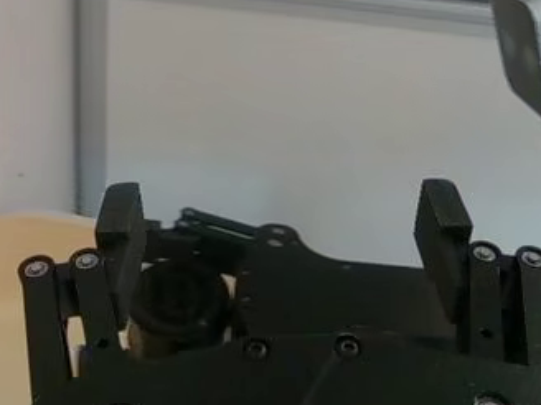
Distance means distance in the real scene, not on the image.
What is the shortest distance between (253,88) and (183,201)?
0.163m

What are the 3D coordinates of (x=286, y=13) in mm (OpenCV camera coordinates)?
(16, -196, 660)

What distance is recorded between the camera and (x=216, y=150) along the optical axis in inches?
28.99

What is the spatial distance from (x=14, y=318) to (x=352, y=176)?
0.389 meters

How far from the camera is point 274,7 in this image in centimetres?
66.0

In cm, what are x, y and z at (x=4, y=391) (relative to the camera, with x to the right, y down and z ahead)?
(-16.9, 11.9, 42.5)

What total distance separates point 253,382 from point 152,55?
0.629 m

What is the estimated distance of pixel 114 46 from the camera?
69.9cm

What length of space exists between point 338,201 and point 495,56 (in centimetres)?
23.1

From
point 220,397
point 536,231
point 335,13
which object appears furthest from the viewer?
point 536,231

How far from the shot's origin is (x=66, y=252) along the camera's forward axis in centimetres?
47.5

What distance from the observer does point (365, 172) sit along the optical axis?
725 millimetres

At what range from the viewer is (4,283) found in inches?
18.92

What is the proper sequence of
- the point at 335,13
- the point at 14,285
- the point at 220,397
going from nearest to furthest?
the point at 220,397 → the point at 14,285 → the point at 335,13

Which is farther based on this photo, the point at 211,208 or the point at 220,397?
the point at 211,208

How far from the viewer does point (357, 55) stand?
0.670 metres

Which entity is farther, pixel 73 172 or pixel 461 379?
pixel 73 172

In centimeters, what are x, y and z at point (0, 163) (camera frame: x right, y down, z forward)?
(-25.3, -3.7, 61.1)

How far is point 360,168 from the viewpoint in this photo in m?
0.724

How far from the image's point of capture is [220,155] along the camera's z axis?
739 mm

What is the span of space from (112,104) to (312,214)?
25.9 centimetres

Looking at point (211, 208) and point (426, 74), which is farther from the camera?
point (211, 208)

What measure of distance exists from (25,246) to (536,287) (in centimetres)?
40.1
